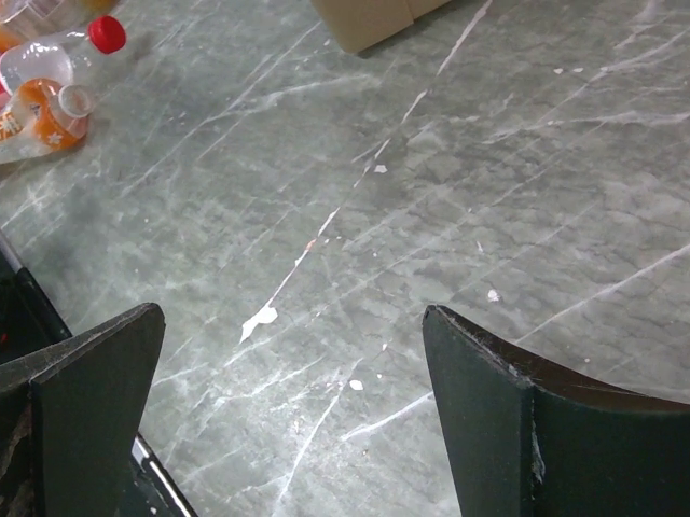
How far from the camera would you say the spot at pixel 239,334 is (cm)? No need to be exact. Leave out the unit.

32

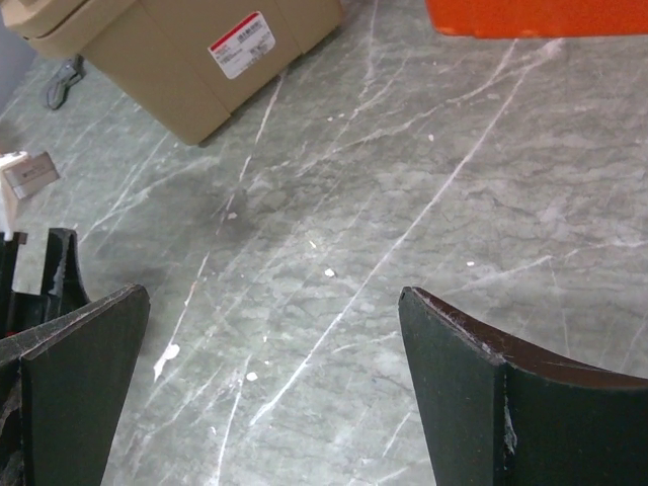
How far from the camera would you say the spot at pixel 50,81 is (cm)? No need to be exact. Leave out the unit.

59

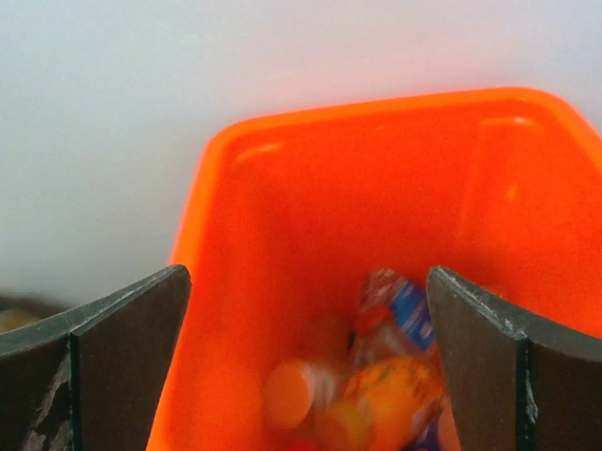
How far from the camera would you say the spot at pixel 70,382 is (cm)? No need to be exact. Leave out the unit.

8

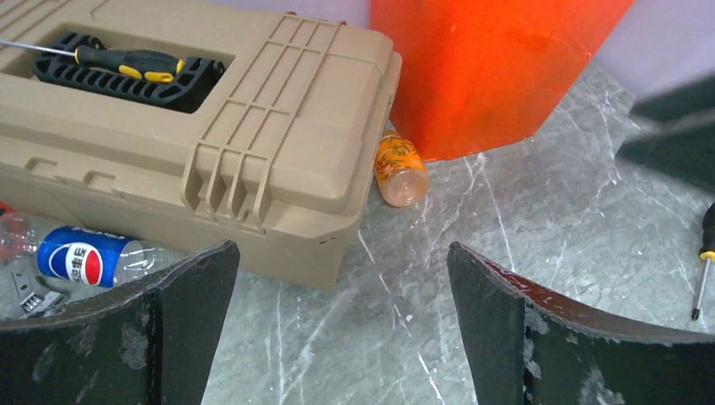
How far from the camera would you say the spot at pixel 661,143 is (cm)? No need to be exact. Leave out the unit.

17

